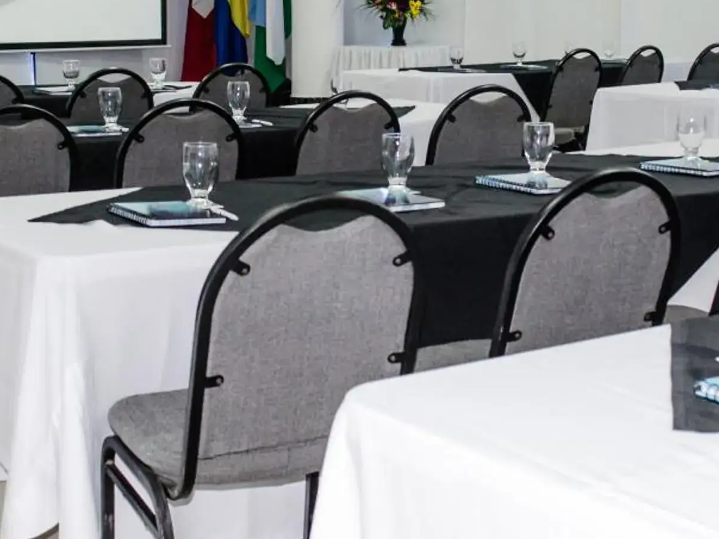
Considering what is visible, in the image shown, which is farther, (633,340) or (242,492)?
(242,492)

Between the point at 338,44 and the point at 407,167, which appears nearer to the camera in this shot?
the point at 407,167

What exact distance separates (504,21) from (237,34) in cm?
246

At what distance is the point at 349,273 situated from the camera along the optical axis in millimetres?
2367

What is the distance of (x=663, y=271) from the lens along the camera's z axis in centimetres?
278

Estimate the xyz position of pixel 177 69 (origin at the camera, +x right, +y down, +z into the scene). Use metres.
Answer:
(-1.59, -1.75, 12.18)

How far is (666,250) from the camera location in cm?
275

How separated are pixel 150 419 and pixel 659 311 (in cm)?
103

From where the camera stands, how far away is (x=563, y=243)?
2.55 meters

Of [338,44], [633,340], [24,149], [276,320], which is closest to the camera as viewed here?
[633,340]

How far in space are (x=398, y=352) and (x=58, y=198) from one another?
1.17 meters

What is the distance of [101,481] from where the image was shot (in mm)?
2653

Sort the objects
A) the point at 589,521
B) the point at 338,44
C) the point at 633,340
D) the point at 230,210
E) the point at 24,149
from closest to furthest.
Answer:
the point at 589,521 → the point at 633,340 → the point at 230,210 → the point at 24,149 → the point at 338,44

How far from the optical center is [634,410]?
5.47 ft

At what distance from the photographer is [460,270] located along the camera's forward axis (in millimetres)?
2996

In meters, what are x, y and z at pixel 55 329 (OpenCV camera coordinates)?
(-0.56, 0.11, 2.60)

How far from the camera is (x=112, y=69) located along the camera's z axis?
21.4 ft

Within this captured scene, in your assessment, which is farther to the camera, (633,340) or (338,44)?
(338,44)

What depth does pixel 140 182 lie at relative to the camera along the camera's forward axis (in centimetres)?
427

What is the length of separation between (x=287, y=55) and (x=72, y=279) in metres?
9.61

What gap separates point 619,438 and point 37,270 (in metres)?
1.37

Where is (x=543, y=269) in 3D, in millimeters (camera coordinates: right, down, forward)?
(331, -1, 2534)

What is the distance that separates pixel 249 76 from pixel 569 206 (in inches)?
163
